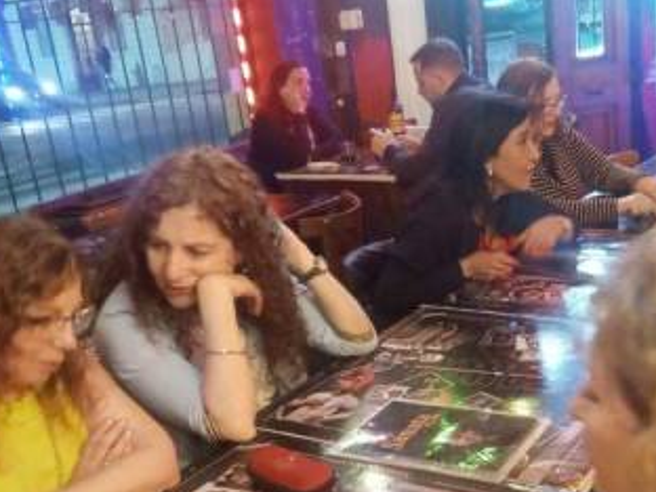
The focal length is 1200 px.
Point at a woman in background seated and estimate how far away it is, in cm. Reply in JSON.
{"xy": [215, 301], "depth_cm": 182.1}
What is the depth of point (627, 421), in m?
1.113
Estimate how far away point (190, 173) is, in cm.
187.6
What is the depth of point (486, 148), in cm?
241.9
